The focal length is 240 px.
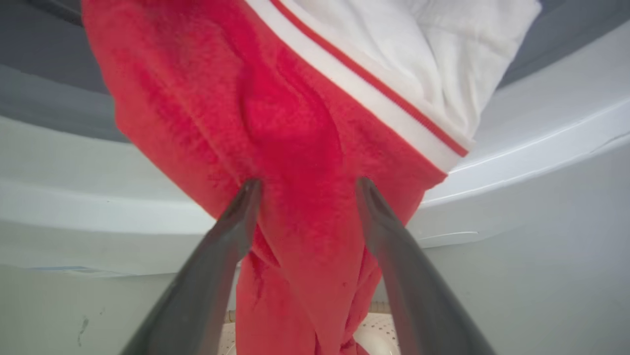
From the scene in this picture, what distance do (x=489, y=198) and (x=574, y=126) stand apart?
2.61 inches

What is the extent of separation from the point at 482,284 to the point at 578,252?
0.211m

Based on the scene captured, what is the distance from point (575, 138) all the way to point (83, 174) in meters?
0.308

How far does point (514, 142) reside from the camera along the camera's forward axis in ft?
0.495

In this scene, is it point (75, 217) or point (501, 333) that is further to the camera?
point (501, 333)

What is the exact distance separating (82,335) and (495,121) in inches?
22.68

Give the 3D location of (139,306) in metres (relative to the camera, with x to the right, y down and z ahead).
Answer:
(-0.274, 0.214, 0.368)

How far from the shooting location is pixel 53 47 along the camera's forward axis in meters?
0.094

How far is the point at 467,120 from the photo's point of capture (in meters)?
0.096

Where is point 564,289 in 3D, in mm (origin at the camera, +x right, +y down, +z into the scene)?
(424, 200, 383)

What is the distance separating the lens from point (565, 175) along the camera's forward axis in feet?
0.494

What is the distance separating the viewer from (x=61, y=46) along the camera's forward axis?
0.097 meters

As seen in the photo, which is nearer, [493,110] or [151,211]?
[493,110]

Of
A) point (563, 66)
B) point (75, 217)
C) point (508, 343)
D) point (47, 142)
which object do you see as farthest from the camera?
point (508, 343)

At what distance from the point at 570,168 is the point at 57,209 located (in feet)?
1.093

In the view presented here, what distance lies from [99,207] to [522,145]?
0.943ft

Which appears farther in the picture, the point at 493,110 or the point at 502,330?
the point at 502,330

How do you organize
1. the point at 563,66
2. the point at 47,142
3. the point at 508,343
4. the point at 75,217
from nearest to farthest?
the point at 563,66, the point at 47,142, the point at 75,217, the point at 508,343

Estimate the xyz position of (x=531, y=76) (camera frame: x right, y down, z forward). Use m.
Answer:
(0.099, -0.043, 0.106)

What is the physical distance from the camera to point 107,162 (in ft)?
0.474

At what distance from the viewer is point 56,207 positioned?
15.2cm

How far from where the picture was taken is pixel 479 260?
0.409 m

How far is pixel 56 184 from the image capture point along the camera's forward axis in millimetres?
150
